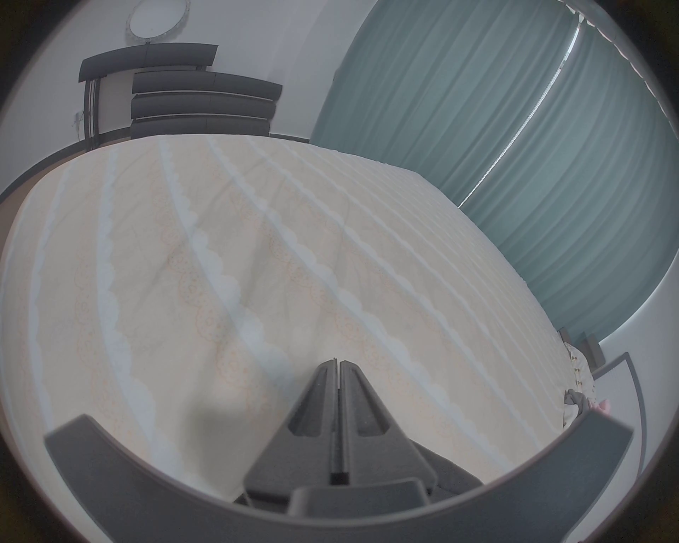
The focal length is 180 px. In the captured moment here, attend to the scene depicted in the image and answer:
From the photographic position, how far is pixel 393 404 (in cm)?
10.9

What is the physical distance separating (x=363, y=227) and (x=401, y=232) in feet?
0.265

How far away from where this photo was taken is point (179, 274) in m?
0.101

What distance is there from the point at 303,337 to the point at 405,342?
3.54 inches

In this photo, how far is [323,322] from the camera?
129 millimetres

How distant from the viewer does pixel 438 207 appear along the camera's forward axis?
22.91 inches

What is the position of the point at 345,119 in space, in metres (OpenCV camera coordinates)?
(0.066, -1.476, 1.463)

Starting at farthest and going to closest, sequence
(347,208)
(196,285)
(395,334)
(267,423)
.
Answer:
(347,208) > (395,334) > (196,285) > (267,423)

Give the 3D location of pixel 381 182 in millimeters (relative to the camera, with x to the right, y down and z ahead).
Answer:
(108, -226, 434)

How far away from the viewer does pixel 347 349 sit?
0.123 metres

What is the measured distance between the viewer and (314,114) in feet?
5.069

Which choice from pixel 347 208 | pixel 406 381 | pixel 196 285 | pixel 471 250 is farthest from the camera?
pixel 471 250

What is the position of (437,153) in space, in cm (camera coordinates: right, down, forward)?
(72.3, -86.5, 110.0)

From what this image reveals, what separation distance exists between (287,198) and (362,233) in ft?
0.336

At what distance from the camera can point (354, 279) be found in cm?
17.1

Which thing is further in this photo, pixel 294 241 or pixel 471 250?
pixel 471 250

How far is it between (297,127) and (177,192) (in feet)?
6.680

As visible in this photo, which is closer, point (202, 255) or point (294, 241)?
point (202, 255)

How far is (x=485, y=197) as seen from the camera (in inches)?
38.74

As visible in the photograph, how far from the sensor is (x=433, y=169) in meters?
1.172

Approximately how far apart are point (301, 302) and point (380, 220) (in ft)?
0.656

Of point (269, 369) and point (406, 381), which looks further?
point (406, 381)

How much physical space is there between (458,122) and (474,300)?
4.604ft
